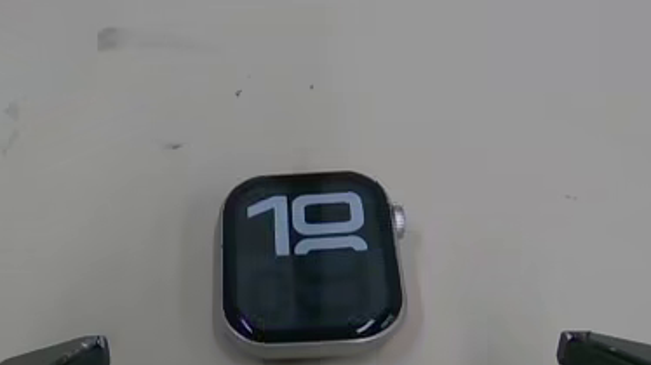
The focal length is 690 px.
Q1. need width of the watch at pixel (308,242)
No need to be exact.
A1. 0.03 m wide.

Q2. What is the distance between the camera and the watch at pixel (308,242)? No need to be exact.
A2. The watch at pixel (308,242) sits about 0.13 m away.

